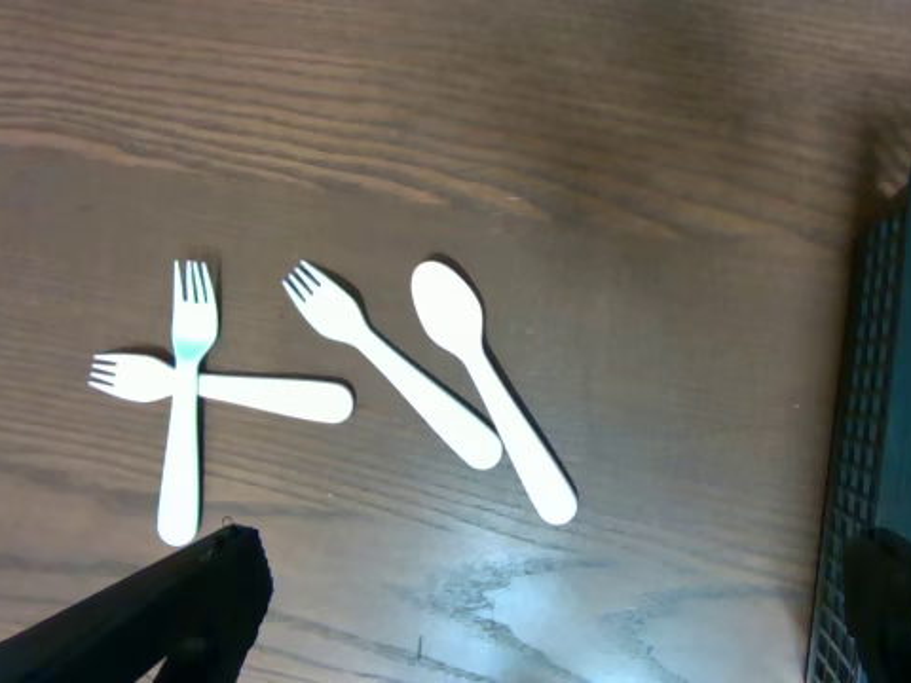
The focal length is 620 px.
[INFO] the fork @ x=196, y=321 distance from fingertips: 0.329 meters
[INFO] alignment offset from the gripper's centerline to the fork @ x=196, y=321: 0.201 meters left, 0.072 meters down
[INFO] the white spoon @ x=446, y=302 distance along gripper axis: 0.249 meters
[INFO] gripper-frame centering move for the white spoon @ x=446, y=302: 0.055 meters left, 0.060 meters down
